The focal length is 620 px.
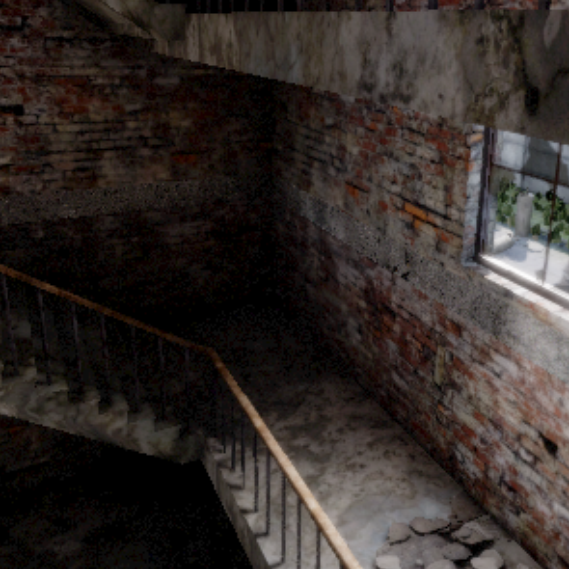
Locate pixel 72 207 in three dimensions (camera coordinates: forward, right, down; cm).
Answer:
(688, -220, -86)

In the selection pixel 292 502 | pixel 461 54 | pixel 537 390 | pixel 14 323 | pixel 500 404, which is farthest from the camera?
pixel 14 323

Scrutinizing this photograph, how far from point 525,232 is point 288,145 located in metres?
14.7

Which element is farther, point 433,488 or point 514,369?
point 433,488

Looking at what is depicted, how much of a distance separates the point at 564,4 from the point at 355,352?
12.9 ft

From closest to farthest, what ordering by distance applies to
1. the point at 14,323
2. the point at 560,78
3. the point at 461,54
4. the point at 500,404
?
the point at 560,78 < the point at 461,54 < the point at 500,404 < the point at 14,323

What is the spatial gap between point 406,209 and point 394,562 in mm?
2555

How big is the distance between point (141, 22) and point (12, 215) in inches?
127

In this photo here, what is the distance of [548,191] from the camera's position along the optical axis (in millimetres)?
23460

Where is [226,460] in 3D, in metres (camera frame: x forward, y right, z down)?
(5.41, -0.43, 1.40)

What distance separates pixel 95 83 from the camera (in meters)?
6.49

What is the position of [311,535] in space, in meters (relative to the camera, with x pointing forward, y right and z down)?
(4.62, 0.23, 1.74)

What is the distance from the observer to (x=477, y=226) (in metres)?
4.34

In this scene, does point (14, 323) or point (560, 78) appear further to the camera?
point (14, 323)

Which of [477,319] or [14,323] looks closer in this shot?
[477,319]

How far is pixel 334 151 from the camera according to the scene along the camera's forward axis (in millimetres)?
5963

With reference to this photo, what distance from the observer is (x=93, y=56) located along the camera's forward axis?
20.9 ft

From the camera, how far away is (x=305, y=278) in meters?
7.15

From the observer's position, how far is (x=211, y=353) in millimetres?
5393

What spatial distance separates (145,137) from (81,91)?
782 mm

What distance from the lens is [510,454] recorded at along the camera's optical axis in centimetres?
431

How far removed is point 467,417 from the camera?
470cm

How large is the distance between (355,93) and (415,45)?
17.2 inches
